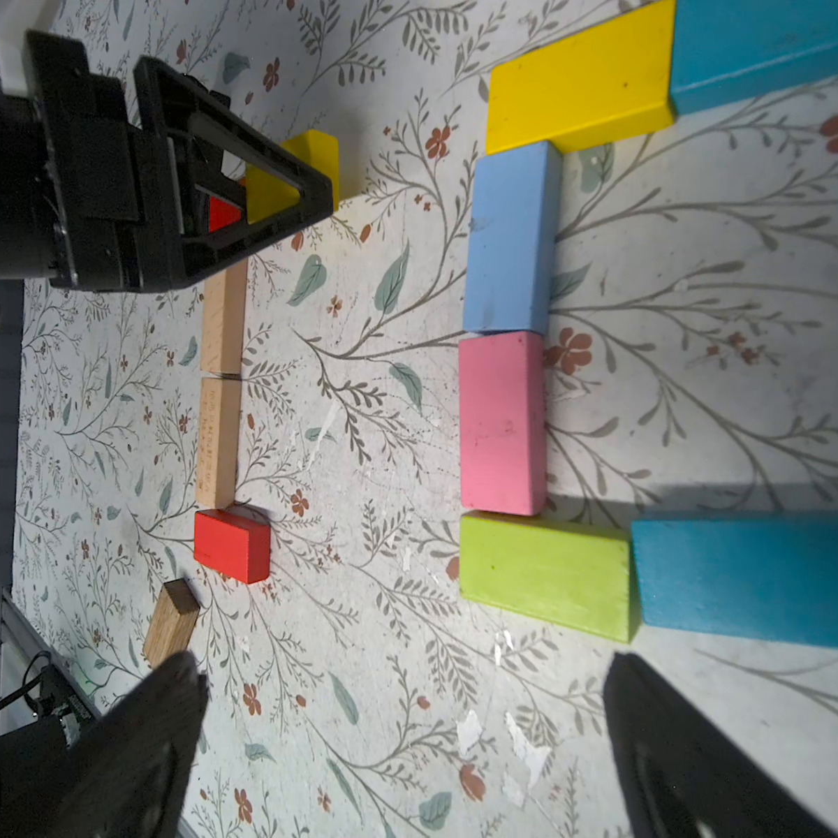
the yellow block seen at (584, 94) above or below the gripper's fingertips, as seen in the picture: Above.
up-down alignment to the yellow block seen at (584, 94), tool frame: Up 10.6 cm.
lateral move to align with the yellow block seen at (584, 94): Right 5.7 cm.
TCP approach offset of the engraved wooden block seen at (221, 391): 19.8 cm.
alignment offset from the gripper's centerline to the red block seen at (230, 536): Left 10.6 cm; down 9.7 cm.
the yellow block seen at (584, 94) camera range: 15.4 cm.
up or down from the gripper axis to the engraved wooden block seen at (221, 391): Down.
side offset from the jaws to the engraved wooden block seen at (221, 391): Left 11.6 cm.
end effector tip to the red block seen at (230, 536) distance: 21.0 cm.
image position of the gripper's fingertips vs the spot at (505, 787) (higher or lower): Higher.
